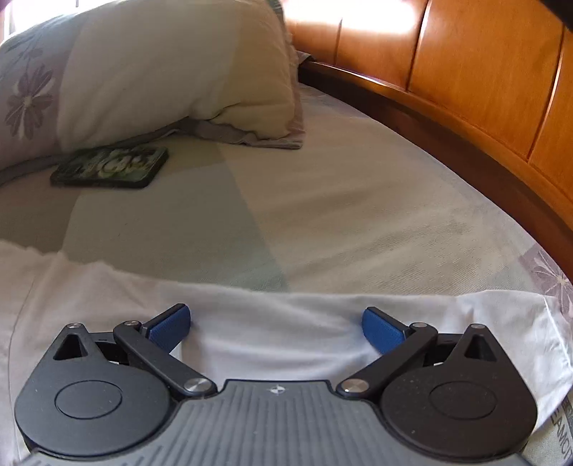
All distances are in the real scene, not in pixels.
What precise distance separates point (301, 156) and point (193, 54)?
0.20 metres

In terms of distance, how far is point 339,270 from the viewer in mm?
178

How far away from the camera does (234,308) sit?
15.3cm

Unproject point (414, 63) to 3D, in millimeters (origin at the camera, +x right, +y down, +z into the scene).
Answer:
(249, -332, 353)

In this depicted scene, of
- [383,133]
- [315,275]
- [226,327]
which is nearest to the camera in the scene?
[226,327]

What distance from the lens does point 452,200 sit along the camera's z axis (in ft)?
0.86

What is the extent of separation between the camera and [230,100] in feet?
0.97

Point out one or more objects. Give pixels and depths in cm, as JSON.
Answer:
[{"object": "wooden headboard", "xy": [465, 72], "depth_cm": 26.7}, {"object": "dark phone", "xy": [110, 166], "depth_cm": 26.2}]

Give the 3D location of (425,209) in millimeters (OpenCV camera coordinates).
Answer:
(151, -37, 241)

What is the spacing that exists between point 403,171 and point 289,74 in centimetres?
22.7

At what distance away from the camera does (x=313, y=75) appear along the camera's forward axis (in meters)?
0.62

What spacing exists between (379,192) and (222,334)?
207 mm

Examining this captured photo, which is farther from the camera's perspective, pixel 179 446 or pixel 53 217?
pixel 53 217

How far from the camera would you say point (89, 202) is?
0.744 feet

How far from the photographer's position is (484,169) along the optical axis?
292 mm

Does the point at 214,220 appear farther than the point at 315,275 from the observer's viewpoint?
Yes

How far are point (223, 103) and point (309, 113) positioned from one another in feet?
0.62

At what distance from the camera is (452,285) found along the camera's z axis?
168 mm
